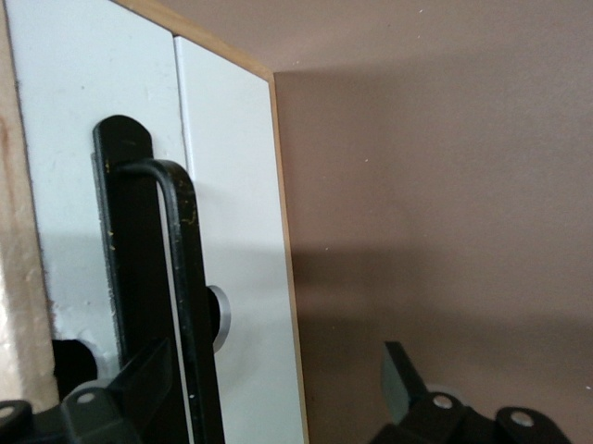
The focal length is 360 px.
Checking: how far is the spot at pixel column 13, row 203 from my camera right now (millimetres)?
119 mm.

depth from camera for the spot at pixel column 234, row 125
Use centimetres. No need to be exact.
24 cm.

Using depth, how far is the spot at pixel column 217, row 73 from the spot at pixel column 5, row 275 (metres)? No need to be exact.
0.16 m.

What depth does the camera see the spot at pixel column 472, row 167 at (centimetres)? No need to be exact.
24 cm.

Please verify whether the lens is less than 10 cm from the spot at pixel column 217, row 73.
Nope.

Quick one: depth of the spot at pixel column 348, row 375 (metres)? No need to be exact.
0.29 m.

